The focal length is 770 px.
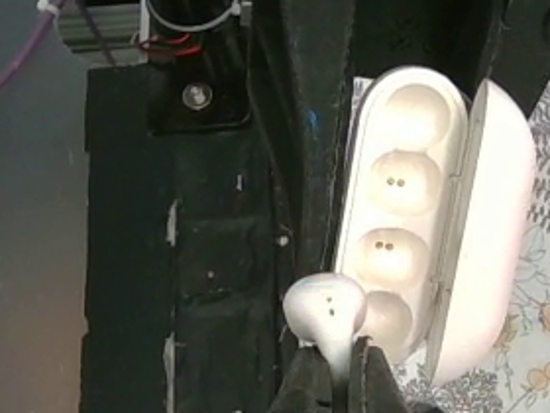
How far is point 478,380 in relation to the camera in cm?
43.9

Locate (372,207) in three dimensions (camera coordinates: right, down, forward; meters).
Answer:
(0.021, 0.000, 0.168)

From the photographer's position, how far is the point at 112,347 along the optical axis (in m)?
0.48

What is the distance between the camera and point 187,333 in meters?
0.47

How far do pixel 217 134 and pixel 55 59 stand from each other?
0.13 m

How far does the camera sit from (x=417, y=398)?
17.38 inches

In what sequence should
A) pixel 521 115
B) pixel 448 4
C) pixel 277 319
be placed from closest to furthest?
pixel 521 115 < pixel 448 4 < pixel 277 319

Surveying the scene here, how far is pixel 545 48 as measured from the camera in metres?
0.17

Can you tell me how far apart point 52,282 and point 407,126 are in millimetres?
378

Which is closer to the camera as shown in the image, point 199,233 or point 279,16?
point 279,16

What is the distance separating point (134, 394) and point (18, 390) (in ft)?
0.24

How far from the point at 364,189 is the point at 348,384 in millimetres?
61

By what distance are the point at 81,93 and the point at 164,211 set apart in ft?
0.36

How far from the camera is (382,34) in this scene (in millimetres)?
203

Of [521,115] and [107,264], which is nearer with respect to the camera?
[521,115]

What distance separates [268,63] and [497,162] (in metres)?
0.07

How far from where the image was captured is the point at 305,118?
17.3cm

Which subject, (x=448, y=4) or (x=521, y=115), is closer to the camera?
(x=521, y=115)

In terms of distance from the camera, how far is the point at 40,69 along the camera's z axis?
0.56 m

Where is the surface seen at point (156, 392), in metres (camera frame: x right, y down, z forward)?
(-0.070, 0.111, 0.462)

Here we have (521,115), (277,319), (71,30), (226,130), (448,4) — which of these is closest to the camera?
(521,115)

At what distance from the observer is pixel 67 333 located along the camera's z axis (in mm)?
485

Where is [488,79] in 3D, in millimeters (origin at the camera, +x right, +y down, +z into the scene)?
(45, -27, 163)
